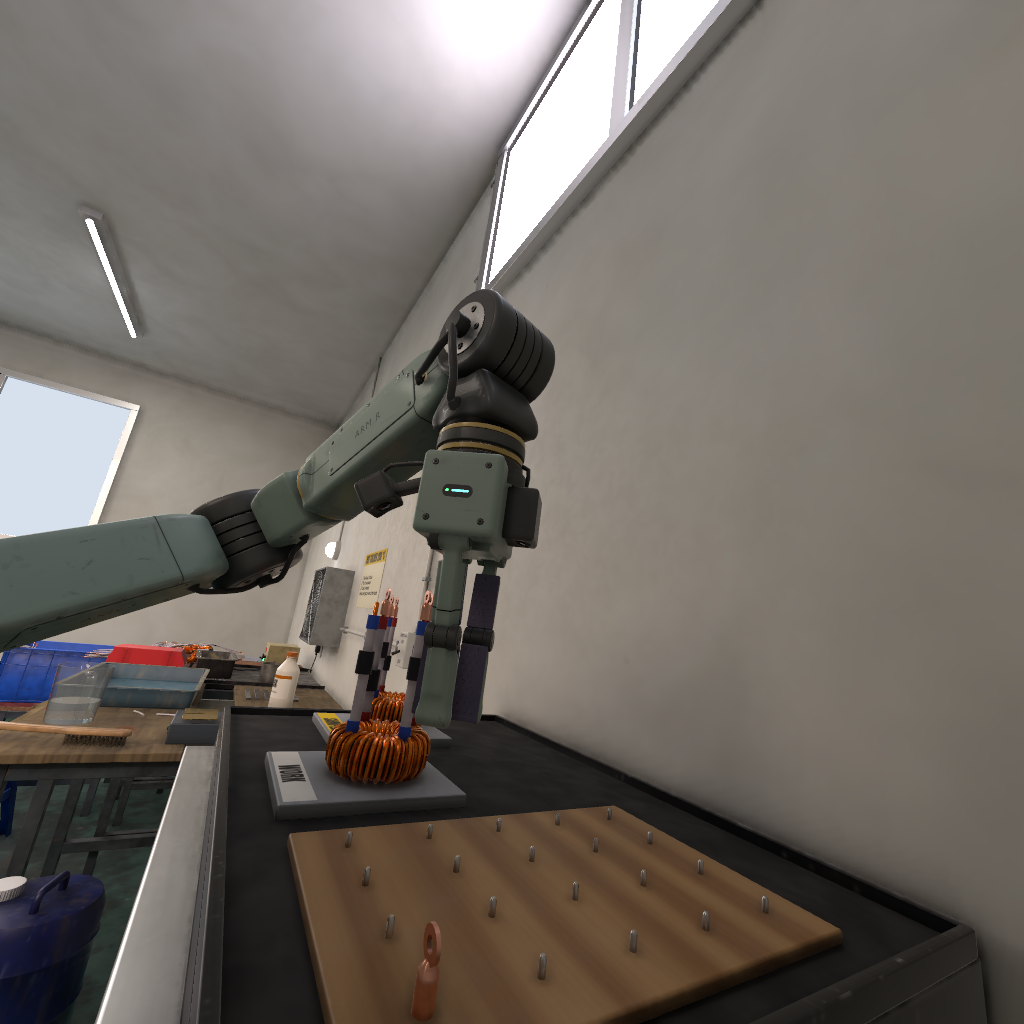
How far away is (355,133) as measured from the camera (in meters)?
1.779

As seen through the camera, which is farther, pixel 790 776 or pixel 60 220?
pixel 60 220

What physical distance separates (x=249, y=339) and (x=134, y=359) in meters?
1.341

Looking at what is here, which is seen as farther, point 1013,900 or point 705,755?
point 705,755

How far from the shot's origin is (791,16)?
67.8cm

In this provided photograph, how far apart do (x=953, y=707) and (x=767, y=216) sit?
617 mm

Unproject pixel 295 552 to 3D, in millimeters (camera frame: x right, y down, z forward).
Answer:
(-231, 43, 492)

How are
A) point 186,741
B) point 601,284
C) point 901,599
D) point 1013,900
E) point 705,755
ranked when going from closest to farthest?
point 1013,900 < point 901,599 < point 705,755 < point 601,284 < point 186,741

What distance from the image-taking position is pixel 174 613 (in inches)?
147.86

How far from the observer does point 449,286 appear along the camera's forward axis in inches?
81.98

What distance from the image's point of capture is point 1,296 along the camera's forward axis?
315.6 cm

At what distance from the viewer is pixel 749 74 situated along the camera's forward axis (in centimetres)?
72.6

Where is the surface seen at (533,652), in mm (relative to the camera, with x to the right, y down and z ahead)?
(40, 261, 856)

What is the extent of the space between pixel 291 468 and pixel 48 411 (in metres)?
1.731

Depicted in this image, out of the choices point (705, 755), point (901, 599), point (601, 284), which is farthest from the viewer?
point (601, 284)

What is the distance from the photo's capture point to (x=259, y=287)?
2726 millimetres

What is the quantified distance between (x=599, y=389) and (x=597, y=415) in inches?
2.15

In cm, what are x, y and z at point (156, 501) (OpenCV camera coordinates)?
(-294.0, -8.7, 381.1)

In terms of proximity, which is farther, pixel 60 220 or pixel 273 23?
pixel 60 220

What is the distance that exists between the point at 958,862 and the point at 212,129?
2.779 metres

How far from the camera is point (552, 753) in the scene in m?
0.685

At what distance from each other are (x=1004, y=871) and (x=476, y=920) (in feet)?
1.200

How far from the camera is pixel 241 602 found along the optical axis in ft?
13.137
